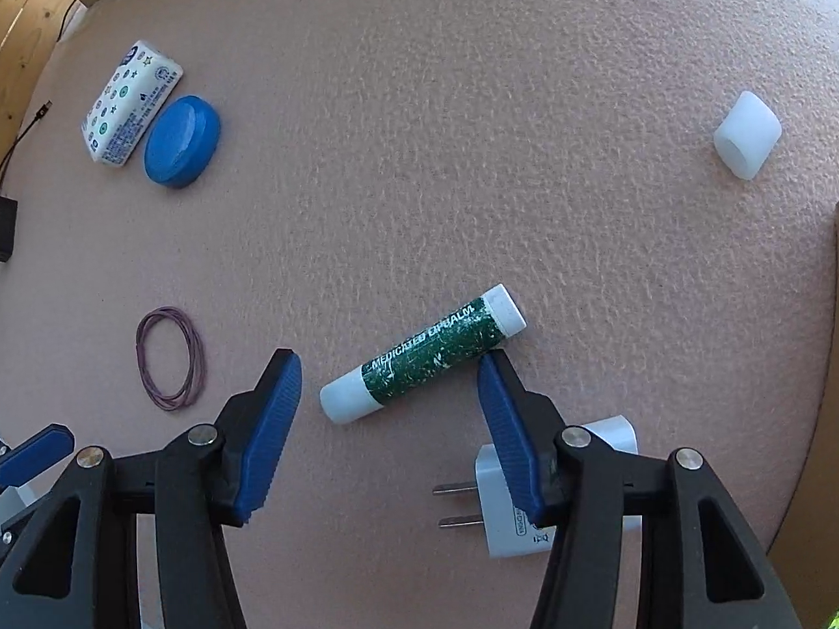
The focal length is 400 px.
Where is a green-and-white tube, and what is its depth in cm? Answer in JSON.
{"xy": [492, 318], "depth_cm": 11.3}
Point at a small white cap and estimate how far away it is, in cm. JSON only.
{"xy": [347, 400], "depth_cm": 12.5}
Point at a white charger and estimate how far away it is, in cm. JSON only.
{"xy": [510, 532], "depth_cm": 9.0}
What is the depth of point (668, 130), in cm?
11.3
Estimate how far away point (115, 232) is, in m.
0.209
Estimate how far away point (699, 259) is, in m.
0.103
